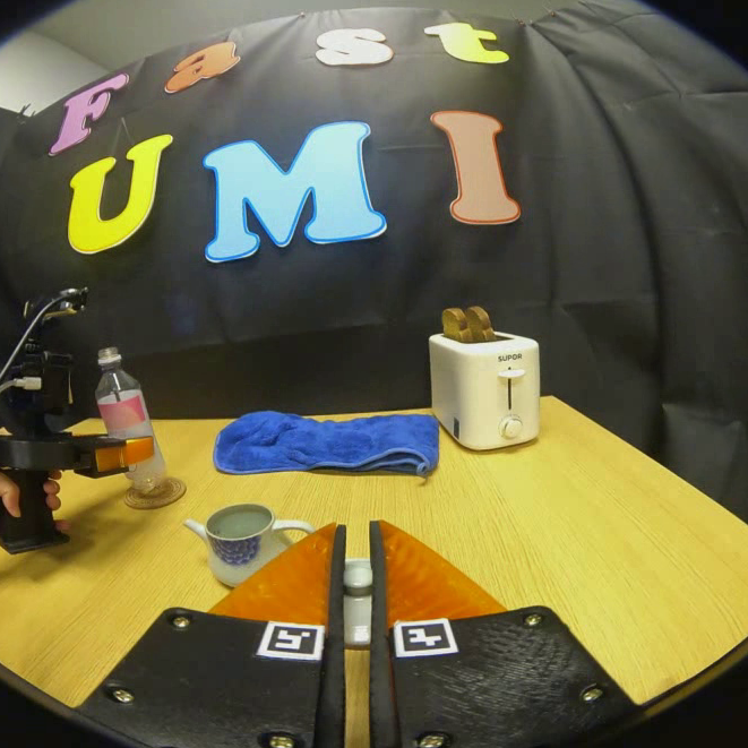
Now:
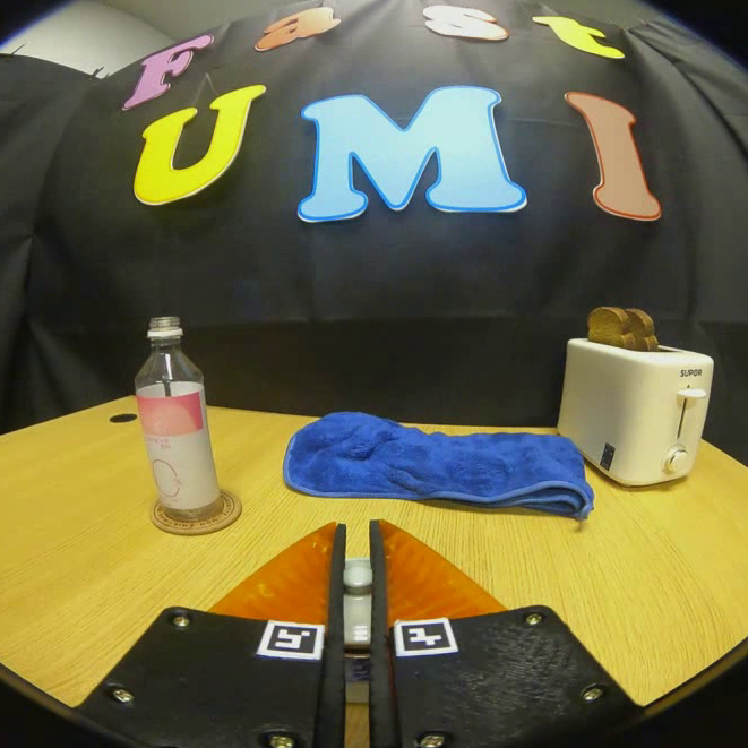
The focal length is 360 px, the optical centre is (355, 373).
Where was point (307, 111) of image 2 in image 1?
[207, 160]
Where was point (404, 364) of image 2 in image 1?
[300, 370]
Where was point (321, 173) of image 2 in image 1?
[222, 218]
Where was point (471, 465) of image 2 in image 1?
[345, 442]
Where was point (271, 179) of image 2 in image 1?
[183, 223]
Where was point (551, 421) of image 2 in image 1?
[427, 403]
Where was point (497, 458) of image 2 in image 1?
[366, 435]
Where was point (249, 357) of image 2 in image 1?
[180, 375]
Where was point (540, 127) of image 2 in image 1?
[404, 153]
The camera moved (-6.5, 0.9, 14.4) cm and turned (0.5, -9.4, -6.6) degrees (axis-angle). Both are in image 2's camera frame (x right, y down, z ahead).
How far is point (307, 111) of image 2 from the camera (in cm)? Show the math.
Match in image 1: (207, 160)
Lens distortion: too large to triangulate
Estimated depth ≈ 49.0 cm
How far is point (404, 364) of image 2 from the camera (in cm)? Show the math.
Match in image 1: (300, 370)
Lens distortion: small
Corrected for the turn = (300, 370) rotated by (-0.5, 9.4, 6.6) degrees = (360, 370)
Shift in x = 360 - 404 = -44 px
Pixels from centre = 360 - 355 = 5 px
Depth = (focal length · move right - pixels from centre · move ahead) / shift = (360 · (-6.5) - 5 · 14.4) / (-44) = (-2340 - 72) / (-44) = -2412 / (-44) = 54.8 cm
